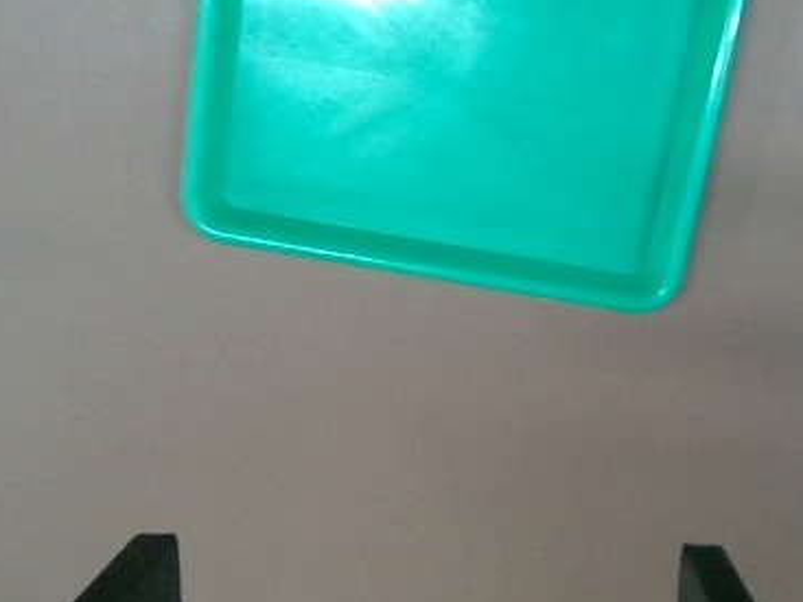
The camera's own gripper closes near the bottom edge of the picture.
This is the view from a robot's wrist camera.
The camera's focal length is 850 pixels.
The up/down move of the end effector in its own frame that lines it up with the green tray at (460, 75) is 6 in up.
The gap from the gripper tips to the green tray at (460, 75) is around 17 in.
